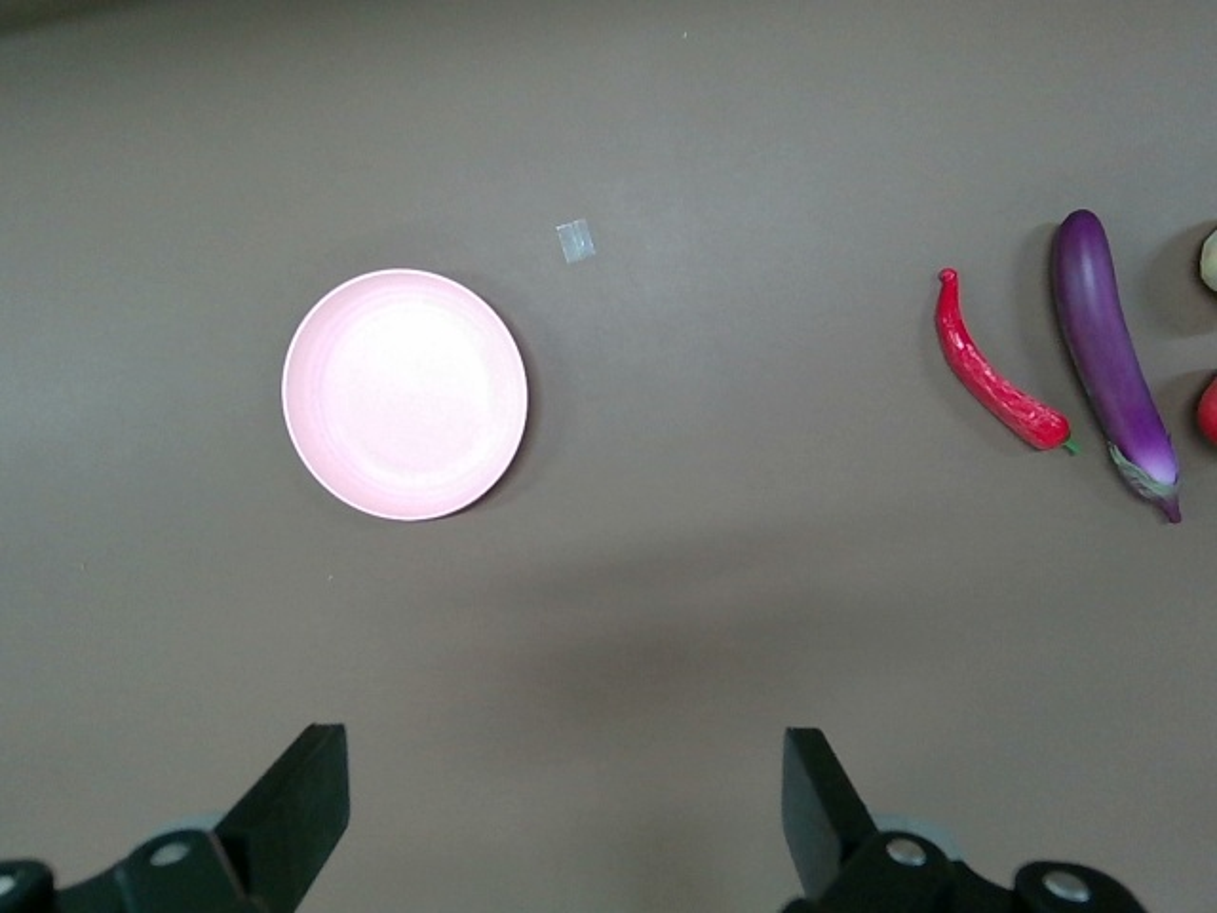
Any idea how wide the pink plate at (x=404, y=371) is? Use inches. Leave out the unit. 7.6
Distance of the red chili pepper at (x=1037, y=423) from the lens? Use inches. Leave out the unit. 21.8
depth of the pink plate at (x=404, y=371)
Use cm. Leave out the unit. 59.7
